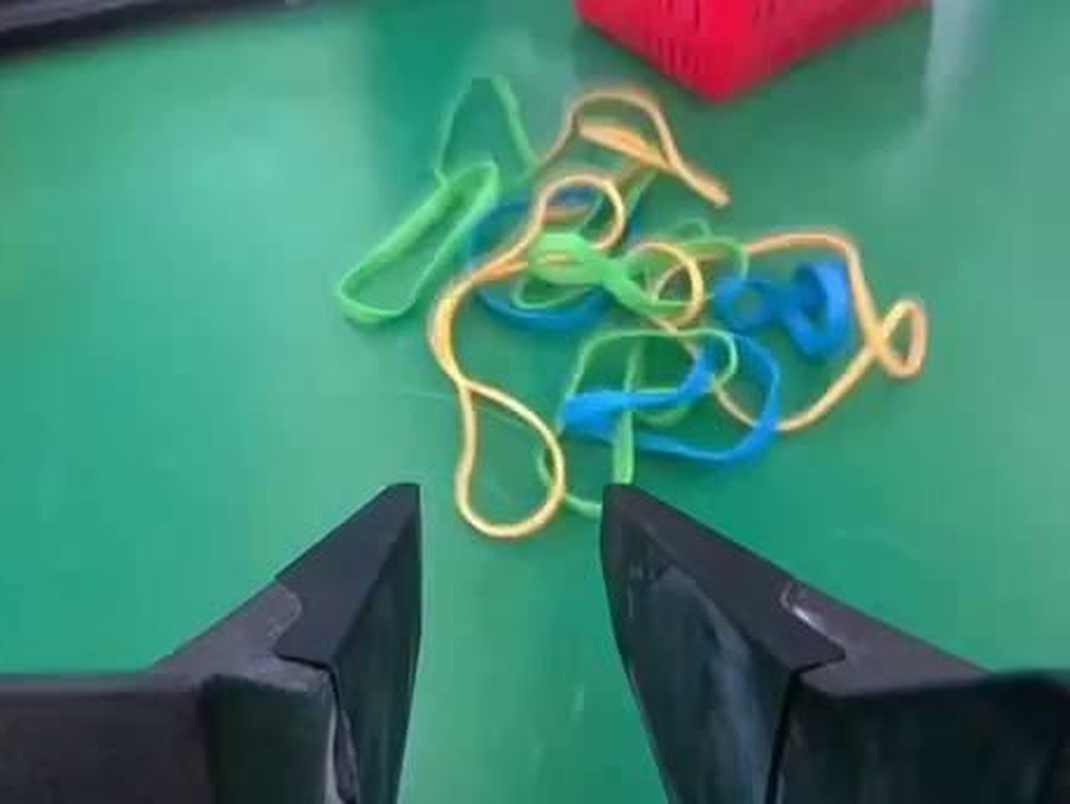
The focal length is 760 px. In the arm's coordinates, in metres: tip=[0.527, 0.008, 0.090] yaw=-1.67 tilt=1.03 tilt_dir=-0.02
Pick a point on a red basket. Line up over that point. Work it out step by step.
Red basket: at (723, 19)
Where the gripper would land: (536, 702)
Error right in the image ≈ 0.081 m
Error up in the image ≈ 0.206 m
Image right, in the arm's axes = (cos(yaw), sin(yaw)) = (cos(-1.67), sin(-1.67)) = (-0.099, -0.995)
Image up, in the arm's axes = (-sin(yaw), cos(yaw)) = (0.995, -0.099)
Move = error right × image right + error up × image up = 0.081 × (-0.099, -0.995) + 0.206 × (0.995, -0.099) = (0.197, -0.101) m
New position = tip + move = (0.527, 0.008) + (0.197, -0.101) = (0.724, -0.093) m
Length of the move = √(0.197² + (-0.101)²) = 0.221 m
Lined up to begin with (within 0.02 m)? 0.221 ≥ 0.02, so no
